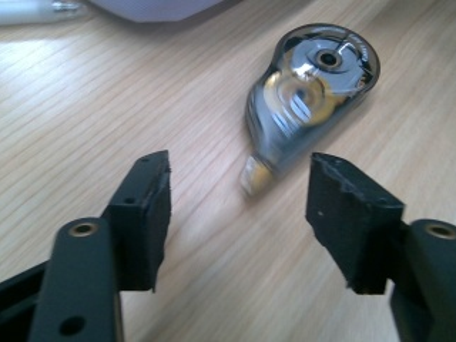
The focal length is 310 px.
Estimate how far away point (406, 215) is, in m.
0.123
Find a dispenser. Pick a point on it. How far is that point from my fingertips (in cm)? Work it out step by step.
Where the fingertips would meet: pixel (237, 176), depth ≈ 11.2 cm
Dispenser: pixel (307, 91), depth ≈ 13.3 cm
Forward = object depth - fingertip depth = 13.3 - 11.2 = 2.1 cm
Right of the fingertips ≈ 3.2 cm
Down from the fingertips ≈ -3.6 cm
Straight-line distance = √(forward² + right² + down²) = √(2.1² + 3.2² + (-3.6)²) = 5.3 cm
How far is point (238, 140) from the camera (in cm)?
13.8
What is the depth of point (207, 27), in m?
0.173
